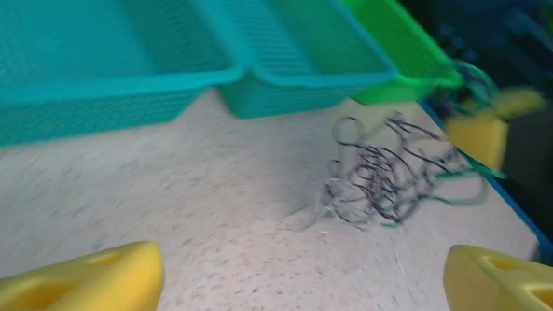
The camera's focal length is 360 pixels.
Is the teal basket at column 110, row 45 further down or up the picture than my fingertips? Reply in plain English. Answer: The teal basket at column 110, row 45 is further up in the picture.
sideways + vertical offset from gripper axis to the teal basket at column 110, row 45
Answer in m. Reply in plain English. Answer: In gripper coordinates, pointing the fingers straight at the teal basket at column 110, row 45 calls for a shift of 0.225 metres left and 0.030 metres down.
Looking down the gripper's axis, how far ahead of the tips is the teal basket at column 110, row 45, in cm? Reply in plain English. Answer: The approach-axis offset between the TCP and the teal basket at column 110, row 45 is 34.5 centimetres.
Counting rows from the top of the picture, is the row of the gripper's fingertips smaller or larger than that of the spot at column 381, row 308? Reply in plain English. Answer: The row number is smaller for the gripper's fingertips.
